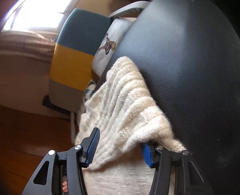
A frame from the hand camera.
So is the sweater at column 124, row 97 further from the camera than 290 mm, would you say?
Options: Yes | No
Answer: No
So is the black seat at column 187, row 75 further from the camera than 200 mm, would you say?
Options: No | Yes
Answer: No
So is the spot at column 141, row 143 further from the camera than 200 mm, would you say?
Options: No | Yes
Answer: No
